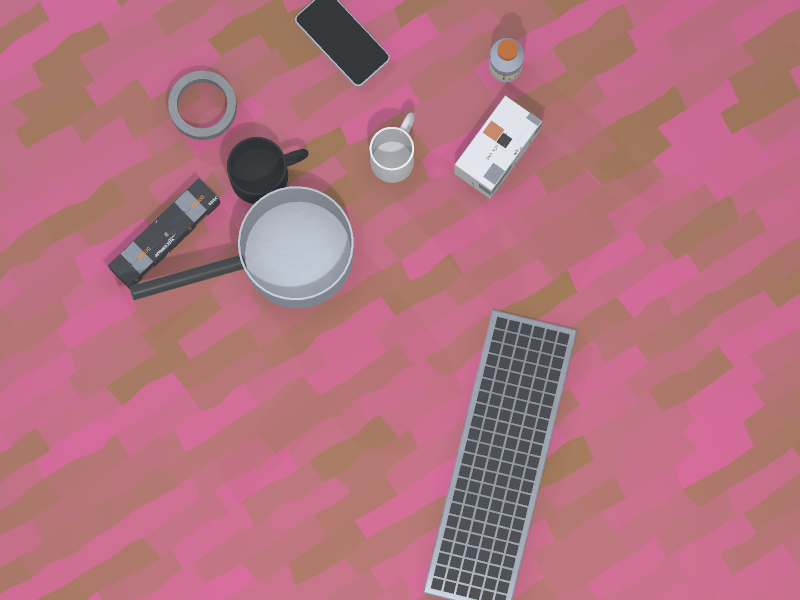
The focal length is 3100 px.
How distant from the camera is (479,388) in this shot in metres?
4.591

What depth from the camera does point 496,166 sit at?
15.050 feet

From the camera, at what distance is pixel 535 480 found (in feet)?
14.990

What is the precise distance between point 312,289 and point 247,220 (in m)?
0.150

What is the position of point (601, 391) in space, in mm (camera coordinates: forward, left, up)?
(4603, -300, -136)

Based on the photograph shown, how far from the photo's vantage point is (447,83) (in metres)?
4.678

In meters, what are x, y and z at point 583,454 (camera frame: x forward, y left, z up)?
(4.589, -0.272, -0.229)

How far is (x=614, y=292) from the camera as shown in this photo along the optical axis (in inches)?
182.16

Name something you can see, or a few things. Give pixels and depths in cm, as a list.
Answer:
- mug [393, 152]: 465.8 cm

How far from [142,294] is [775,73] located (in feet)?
3.329

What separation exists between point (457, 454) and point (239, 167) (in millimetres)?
544

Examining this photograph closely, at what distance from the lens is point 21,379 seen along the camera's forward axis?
4610 mm

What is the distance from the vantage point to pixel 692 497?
15.020 feet

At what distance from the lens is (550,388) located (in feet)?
15.050

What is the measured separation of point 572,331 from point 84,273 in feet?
2.411
